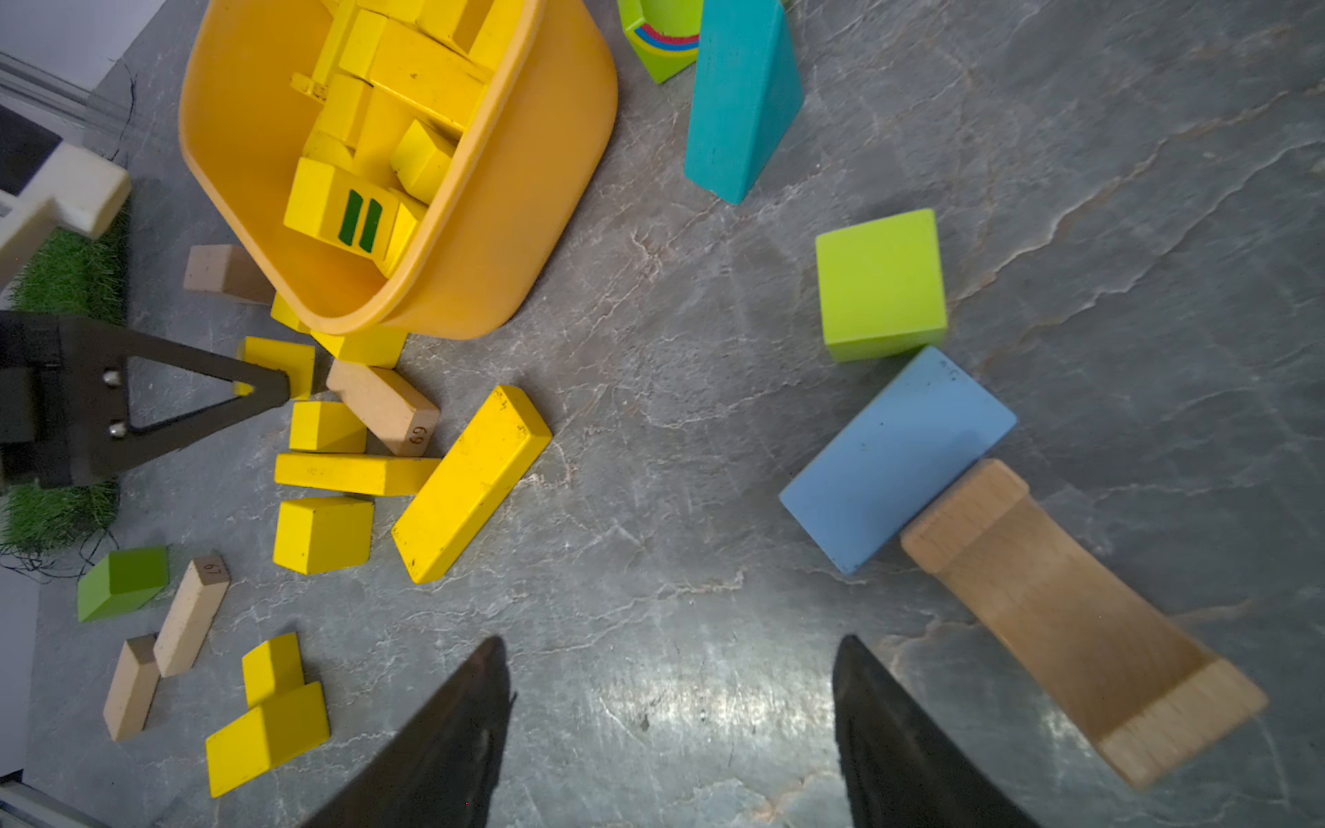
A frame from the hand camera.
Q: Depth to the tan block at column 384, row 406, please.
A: 0.232 m
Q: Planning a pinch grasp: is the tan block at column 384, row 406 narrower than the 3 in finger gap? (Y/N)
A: Y
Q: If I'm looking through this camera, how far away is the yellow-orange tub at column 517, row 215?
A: 0.176 m
